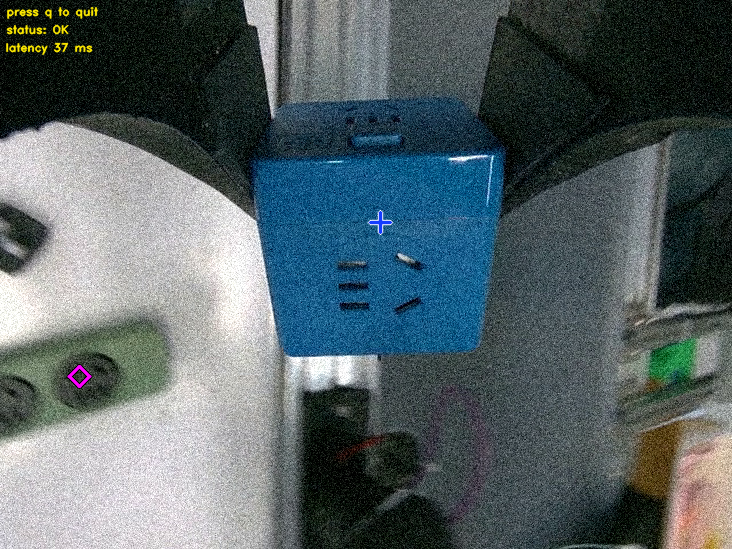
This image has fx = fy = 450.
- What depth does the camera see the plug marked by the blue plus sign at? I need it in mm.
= 107
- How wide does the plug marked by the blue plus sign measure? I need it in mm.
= 57
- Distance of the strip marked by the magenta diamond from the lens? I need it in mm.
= 276
